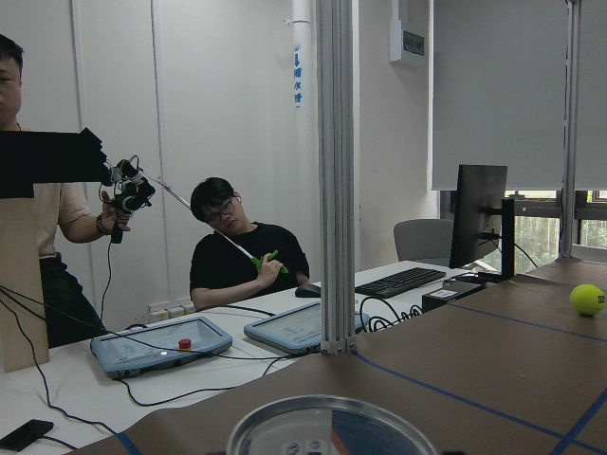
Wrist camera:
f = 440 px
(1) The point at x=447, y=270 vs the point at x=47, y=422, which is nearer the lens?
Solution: In the comparison between the point at x=447, y=270 and the point at x=47, y=422, the closer to the camera is the point at x=47, y=422.
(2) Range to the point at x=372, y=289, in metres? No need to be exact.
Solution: As far as I can tell, the point at x=372, y=289 is 1.6 m from the camera.
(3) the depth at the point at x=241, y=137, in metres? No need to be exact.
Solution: The distance from the camera to the point at x=241, y=137 is 2.9 m.
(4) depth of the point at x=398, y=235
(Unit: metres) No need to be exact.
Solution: From the viewpoint of this photo, the point at x=398, y=235 is 2.6 m away.
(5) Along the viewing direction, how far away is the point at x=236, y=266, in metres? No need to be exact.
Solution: Along the camera's viewing axis, the point at x=236, y=266 is 1.8 m out.
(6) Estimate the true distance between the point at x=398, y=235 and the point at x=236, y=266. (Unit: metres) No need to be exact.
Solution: Straight-line distance, the point at x=398, y=235 to the point at x=236, y=266: 1.2 m.
